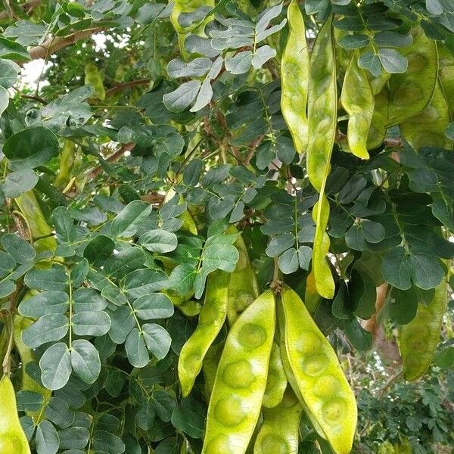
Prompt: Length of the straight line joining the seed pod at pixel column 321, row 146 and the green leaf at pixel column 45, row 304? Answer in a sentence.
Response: Going straight from the seed pod at pixel column 321, row 146 to the green leaf at pixel column 45, row 304 covers 24.6 cm.

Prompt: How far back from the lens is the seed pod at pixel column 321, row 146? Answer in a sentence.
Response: The seed pod at pixel column 321, row 146 lies at roughly 76.2 cm from the camera.

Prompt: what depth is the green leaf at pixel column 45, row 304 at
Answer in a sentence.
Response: The estimated depth of the green leaf at pixel column 45, row 304 from the camera is 74.4 cm.

